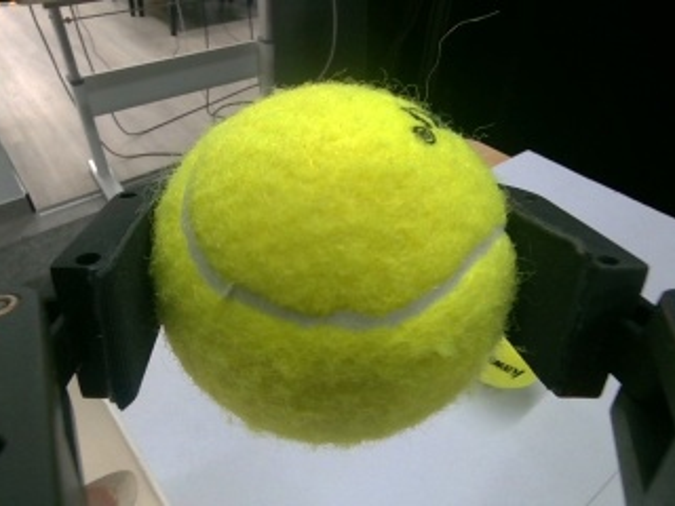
nearer to lens (the spot at pixel <129, 273> / the spot at pixel <76, 76>): The spot at pixel <129, 273>
range to the held tennis ball at <332, 258>: 7 cm
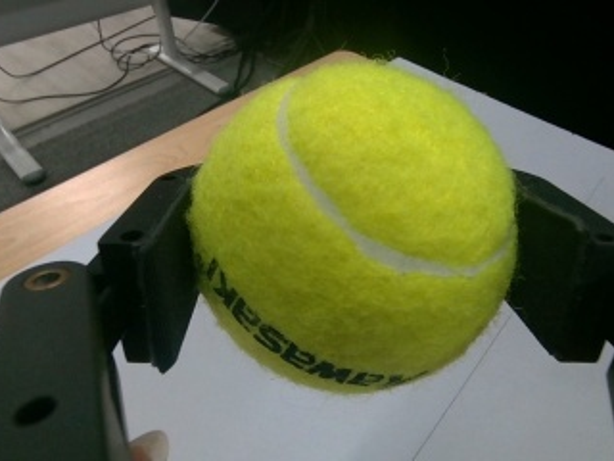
nearer to lens (the ball at <354, 219> / the spot at pixel <94, 198>): The ball at <354, 219>
range to the spot at pixel <607, 358>: 29 cm
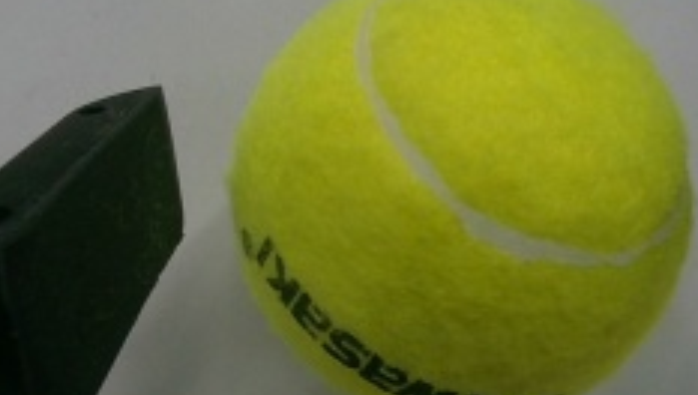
nearer to lens (the tennis ball at <459, 190> / the spot at pixel <265, 330>): The tennis ball at <459, 190>
range to the spot at pixel <630, 231>: 7 cm
